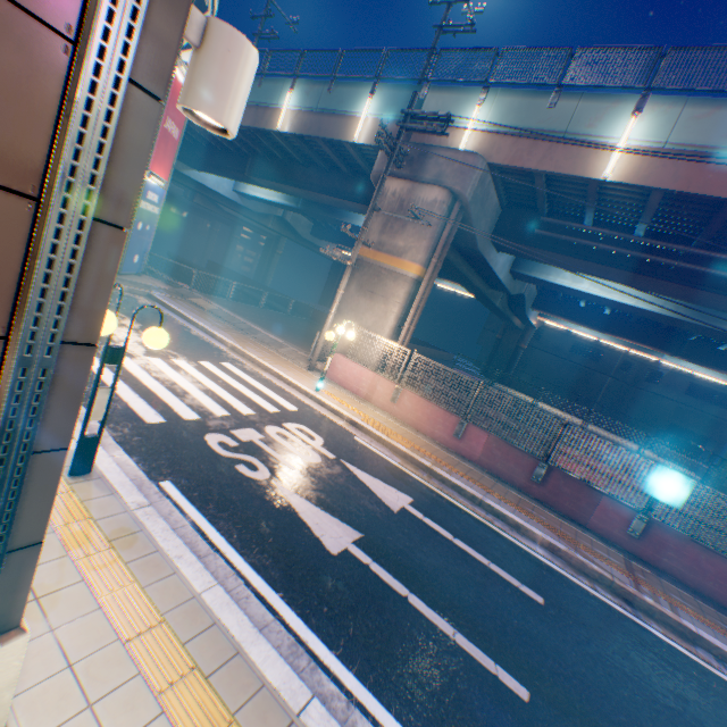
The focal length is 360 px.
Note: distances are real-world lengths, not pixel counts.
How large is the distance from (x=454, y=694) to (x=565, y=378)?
166 ft

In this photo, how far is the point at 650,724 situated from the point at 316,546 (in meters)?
4.61

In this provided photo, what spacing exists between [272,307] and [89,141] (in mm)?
28681

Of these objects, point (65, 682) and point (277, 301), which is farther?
point (277, 301)

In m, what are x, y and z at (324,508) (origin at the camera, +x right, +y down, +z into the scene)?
(-0.66, 2.42, 6.09)

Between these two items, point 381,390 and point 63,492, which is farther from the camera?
point 381,390

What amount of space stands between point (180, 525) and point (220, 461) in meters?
1.72

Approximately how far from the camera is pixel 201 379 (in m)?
9.34

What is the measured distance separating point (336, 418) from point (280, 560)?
5.90 m

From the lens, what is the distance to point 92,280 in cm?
163

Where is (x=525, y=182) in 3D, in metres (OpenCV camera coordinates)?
(6.18, -6.91, 13.87)

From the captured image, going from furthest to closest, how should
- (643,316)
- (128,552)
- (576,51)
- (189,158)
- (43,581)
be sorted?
(189,158)
(643,316)
(576,51)
(128,552)
(43,581)

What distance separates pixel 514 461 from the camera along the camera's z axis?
10.1m

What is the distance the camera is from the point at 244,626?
3.42 meters

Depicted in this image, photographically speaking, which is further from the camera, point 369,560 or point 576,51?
point 576,51

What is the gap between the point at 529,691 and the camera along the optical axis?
423cm

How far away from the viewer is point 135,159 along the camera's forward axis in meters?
1.58

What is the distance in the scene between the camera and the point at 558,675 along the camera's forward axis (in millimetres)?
4617

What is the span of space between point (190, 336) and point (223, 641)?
1111 cm

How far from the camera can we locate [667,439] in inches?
1756

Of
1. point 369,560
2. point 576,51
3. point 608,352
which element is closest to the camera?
point 369,560

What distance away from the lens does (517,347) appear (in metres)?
40.3

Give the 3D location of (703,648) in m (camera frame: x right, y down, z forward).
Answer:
(6.01, 5.03, 6.42)
